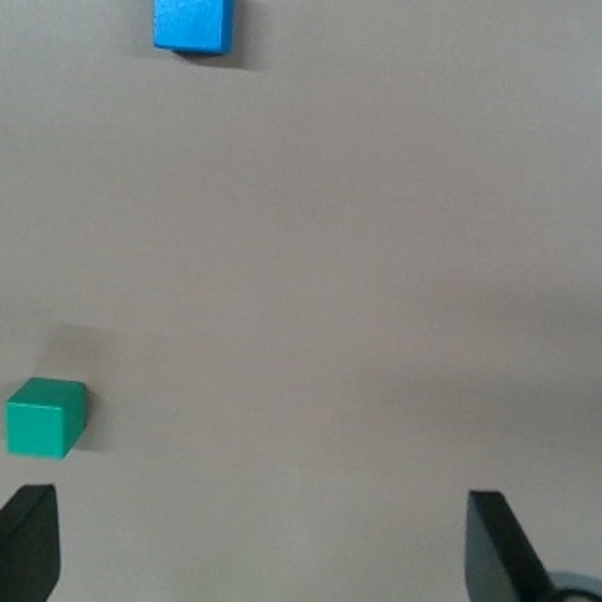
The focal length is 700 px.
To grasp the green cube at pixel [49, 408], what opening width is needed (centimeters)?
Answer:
Looks like 6.4 cm.
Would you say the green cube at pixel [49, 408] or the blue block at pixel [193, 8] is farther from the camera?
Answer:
The green cube.
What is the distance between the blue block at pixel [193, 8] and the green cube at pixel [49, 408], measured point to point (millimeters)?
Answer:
I'd say 339 mm.
